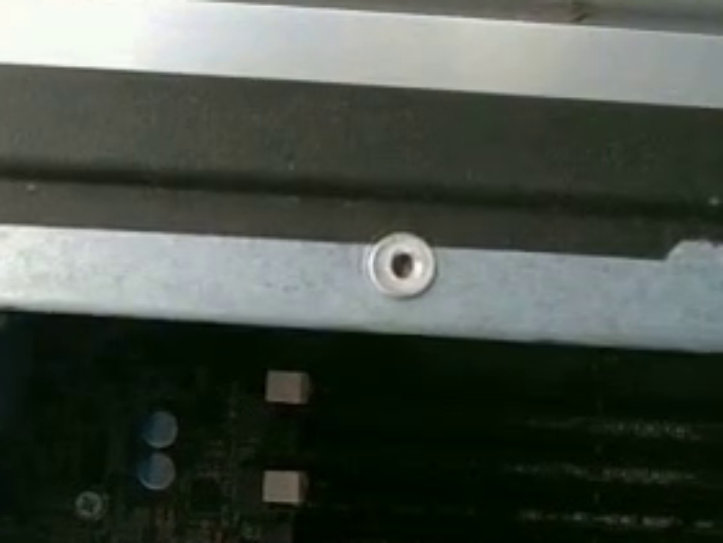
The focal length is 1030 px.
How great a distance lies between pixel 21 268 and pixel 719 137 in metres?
0.054

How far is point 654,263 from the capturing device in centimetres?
8.0

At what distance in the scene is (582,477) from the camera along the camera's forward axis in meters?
0.226

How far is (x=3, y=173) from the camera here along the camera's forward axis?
0.076m

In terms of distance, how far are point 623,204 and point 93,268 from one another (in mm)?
40

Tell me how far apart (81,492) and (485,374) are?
0.092m

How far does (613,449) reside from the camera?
22.7cm

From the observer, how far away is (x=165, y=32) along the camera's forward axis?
0.252 meters

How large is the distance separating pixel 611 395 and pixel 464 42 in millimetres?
94

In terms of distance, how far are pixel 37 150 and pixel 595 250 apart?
43mm

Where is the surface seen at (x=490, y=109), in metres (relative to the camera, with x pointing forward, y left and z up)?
(0.079, -0.010, 0.012)

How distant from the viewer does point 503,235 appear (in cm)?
7.9

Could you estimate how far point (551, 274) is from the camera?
0.259 feet

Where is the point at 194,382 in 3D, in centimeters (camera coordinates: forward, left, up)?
(22.2, 3.7, -2.4)

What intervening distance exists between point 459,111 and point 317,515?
0.156 meters

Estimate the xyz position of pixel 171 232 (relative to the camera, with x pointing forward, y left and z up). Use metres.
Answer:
(0.077, 0.014, 0.003)

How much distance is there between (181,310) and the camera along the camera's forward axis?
0.077m

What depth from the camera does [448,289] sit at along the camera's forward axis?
0.078m
